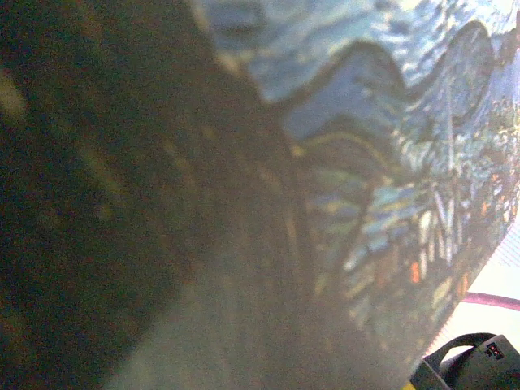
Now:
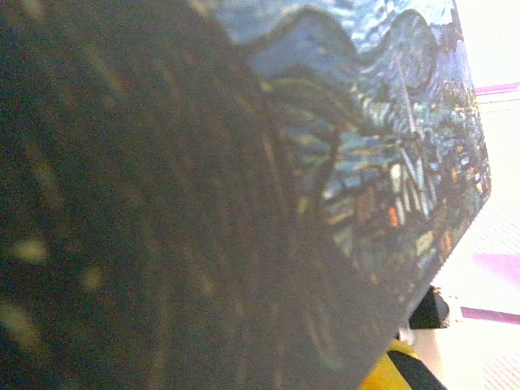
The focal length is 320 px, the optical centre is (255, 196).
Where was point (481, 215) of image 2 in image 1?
hidden
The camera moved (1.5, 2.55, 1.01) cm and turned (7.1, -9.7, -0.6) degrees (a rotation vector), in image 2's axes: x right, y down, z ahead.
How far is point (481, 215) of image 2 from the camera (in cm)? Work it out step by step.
Same point in image 1: hidden, so can't triangulate
Estimated depth ≈ 59.9 cm
